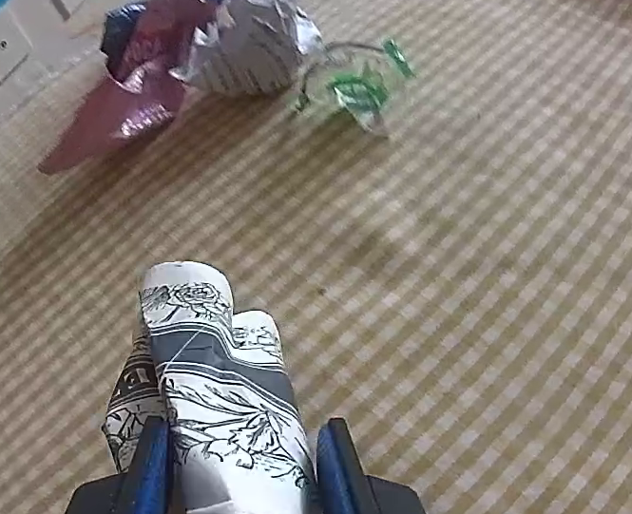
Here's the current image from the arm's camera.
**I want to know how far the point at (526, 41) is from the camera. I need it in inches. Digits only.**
12.1

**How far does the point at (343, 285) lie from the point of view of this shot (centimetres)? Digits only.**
24.2

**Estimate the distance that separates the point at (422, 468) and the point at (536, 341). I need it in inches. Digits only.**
2.5

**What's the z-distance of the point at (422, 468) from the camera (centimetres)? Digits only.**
19.0

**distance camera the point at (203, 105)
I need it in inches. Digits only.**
13.2

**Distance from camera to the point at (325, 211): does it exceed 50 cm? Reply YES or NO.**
NO

